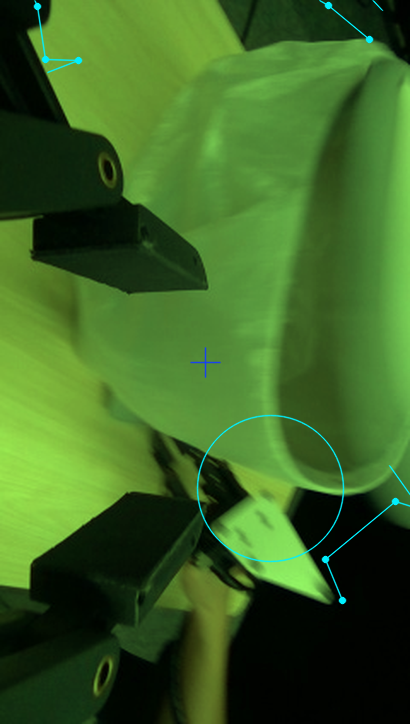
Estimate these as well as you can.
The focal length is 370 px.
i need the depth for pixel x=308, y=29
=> 144.2 cm
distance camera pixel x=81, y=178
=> 5.9 cm
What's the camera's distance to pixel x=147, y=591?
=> 7.0 cm
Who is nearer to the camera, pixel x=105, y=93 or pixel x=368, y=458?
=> pixel x=368, y=458
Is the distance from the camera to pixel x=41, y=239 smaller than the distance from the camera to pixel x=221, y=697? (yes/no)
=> yes
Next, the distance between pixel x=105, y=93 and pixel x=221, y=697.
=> 58.3 cm
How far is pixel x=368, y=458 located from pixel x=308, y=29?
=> 184.0 cm
